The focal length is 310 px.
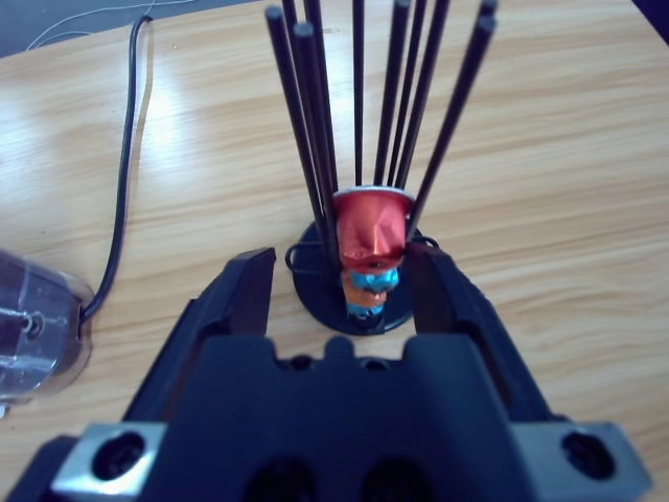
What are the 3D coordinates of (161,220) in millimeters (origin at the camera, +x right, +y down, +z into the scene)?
(-159, -40, 272)

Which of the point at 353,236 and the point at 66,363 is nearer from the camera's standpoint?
the point at 353,236

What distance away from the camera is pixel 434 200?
270 mm

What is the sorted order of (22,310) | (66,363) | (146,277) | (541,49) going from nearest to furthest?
(22,310), (66,363), (146,277), (541,49)

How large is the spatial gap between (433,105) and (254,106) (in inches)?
7.01

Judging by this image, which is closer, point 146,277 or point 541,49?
point 146,277

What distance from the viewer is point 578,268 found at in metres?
0.246

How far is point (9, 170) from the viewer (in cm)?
29.7

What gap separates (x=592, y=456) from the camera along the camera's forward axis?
0.151 feet

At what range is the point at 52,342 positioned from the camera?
0.205m

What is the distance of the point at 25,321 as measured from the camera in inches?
7.41

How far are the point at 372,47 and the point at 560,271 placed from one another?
291 millimetres

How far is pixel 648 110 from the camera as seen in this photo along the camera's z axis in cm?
29.6

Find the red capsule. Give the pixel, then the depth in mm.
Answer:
(371, 229), 111 mm

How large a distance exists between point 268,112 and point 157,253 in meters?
0.171

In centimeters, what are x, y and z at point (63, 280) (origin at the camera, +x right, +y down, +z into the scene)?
(-21.0, 1.2, 23.0)

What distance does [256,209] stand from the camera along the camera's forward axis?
27.3 centimetres
